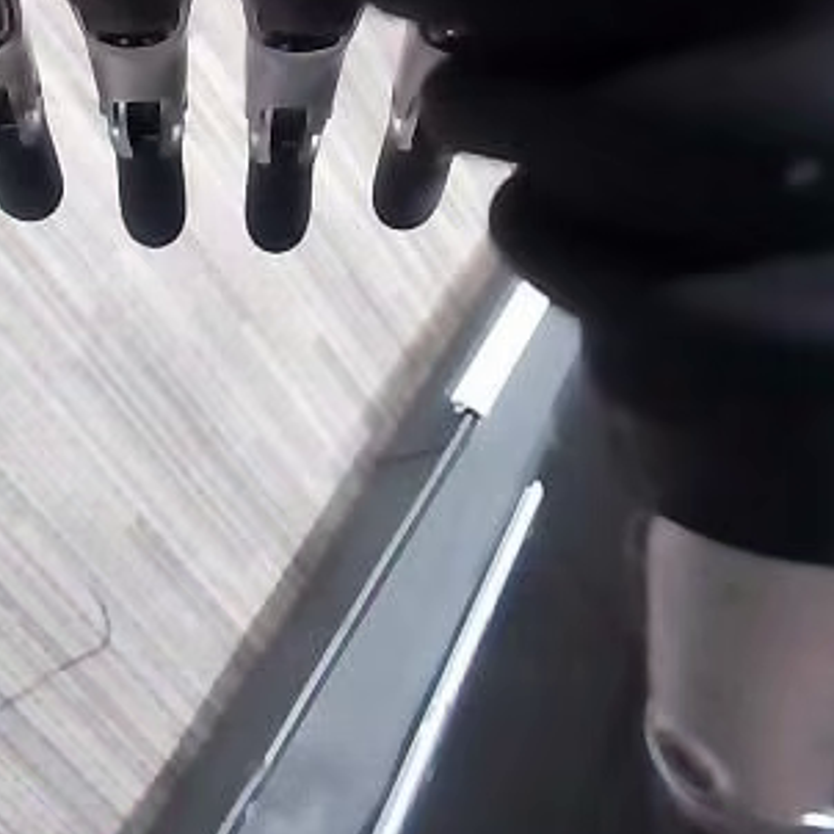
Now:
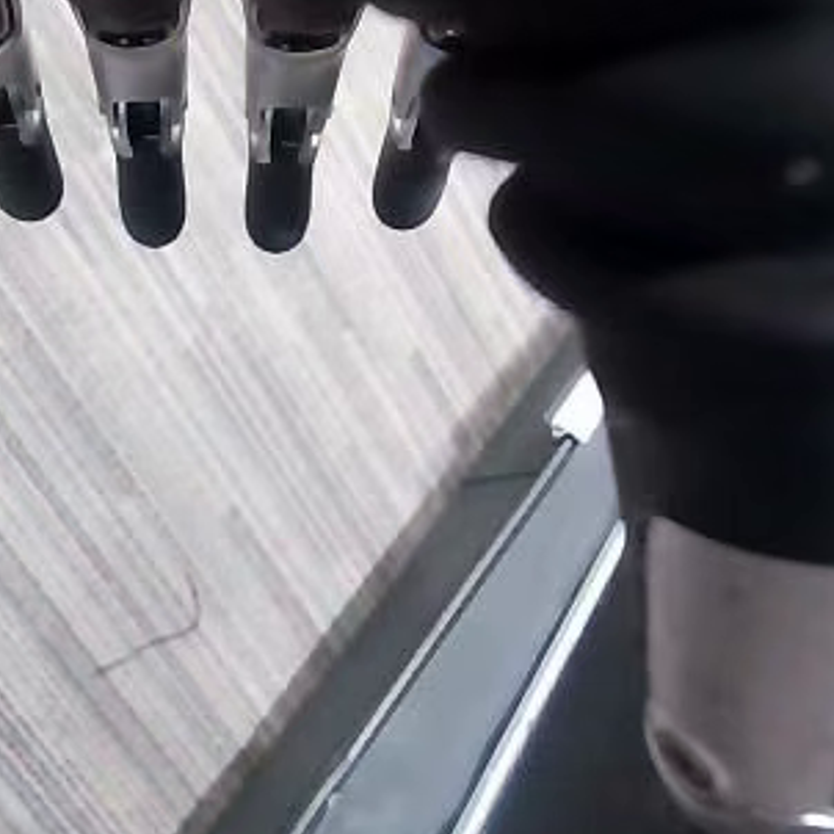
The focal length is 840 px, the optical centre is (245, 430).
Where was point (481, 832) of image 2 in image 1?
[403, 827]
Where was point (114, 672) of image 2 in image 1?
[23, 702]
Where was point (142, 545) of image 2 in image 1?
[43, 567]
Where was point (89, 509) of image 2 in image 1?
out of view
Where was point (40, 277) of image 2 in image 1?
out of view
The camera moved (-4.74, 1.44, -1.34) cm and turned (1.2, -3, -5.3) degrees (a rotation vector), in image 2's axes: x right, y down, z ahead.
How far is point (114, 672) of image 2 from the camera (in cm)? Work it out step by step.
Match in image 1: (23, 702)
Lens distortion: small
Without the rotation = (23, 702) rotated by (-1.2, 3, 5.3) degrees = (43, 698)
Parallax in x = 43 - 114 = -71 px
Pixels from centre = 43 - 245 = -202 px
Depth = (focal length · move right - pixels from centre · move ahead) / parallax = (840 · (-4.74) - (-202) · (-1.34)) / (-71) = (-3981.6 - 270.68) / (-71) = -4252.28 / (-71) = 59.9 cm
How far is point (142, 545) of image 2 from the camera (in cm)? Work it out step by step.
Match in image 1: (43, 567)
Lens distortion: small
Without the rotation = (43, 567) rotated by (-1.2, 3, 5.3) degrees = (76, 566)
Parallax in x = 76 - 142 = -66 px
Pixels from centre = 76 - 245 = -169 px
Depth = (focal length · move right - pixels from centre · move ahead) / parallax = (840 · (-4.74) - (-169) · (-1.34)) / (-66) = (-3981.6 - 226.46) / (-66) = -4208.06 / (-66) = 63.8 cm
